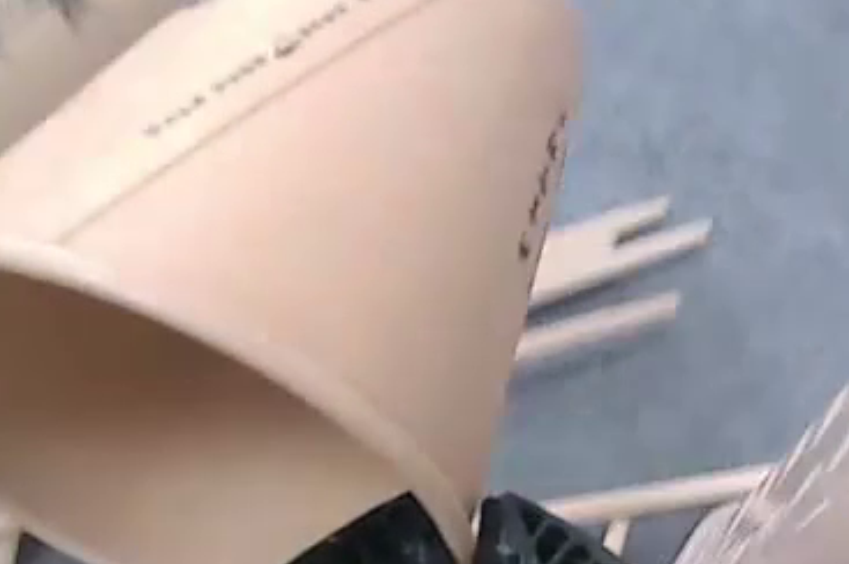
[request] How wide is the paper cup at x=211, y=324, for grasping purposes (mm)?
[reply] The paper cup at x=211, y=324: about 67 millimetres.
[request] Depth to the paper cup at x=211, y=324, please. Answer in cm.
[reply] Around 9.4 centimetres.
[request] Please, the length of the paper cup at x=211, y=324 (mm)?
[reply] I'd put the paper cup at x=211, y=324 at 106 millimetres.
